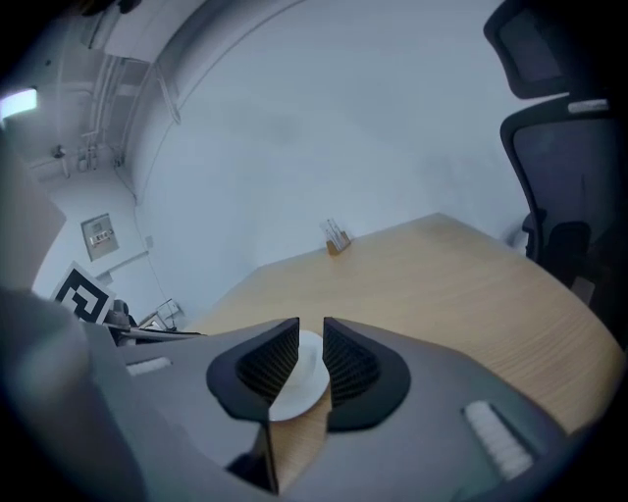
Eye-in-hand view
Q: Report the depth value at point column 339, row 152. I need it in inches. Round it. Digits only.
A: 21
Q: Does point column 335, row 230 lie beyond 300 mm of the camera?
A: yes
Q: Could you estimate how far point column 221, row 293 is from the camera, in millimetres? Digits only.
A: 1149
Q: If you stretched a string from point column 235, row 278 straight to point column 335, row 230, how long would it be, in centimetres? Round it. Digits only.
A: 82
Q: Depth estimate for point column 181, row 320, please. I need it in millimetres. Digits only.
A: 1746
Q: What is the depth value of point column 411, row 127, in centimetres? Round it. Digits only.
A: 40
